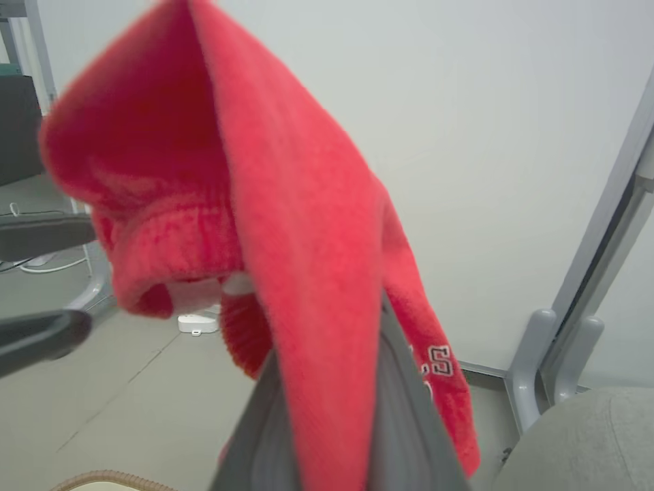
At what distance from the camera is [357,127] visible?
514 mm

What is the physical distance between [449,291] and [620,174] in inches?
12.22

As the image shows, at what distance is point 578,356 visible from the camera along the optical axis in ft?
1.885

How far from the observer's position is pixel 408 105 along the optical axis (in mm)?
480

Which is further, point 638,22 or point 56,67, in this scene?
point 56,67

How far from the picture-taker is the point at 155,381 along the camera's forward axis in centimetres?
68.5

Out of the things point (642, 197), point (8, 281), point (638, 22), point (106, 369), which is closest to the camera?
point (638, 22)

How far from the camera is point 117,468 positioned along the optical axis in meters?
0.535

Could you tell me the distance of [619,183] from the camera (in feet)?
1.460

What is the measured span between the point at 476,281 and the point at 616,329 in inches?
10.13

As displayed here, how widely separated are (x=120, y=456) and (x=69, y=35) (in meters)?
0.726

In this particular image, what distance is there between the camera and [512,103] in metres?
0.440

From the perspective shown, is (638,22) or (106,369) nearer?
(638,22)

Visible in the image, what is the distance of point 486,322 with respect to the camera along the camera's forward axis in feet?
1.990

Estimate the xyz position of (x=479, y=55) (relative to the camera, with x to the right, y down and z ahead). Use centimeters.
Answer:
(20.2, -25.4, 42.7)

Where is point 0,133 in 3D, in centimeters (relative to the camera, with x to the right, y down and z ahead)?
(-149.6, -51.3, 150.9)

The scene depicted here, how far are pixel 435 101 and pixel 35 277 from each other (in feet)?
3.786

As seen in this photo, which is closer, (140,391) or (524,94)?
(524,94)

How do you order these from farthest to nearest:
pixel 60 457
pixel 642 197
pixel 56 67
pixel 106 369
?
pixel 106 369 → pixel 56 67 → pixel 60 457 → pixel 642 197

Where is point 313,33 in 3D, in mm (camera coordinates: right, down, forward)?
(-21, -304, 472)

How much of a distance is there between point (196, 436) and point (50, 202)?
1.379 m

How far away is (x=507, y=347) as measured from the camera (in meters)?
0.620

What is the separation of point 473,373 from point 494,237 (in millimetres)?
369
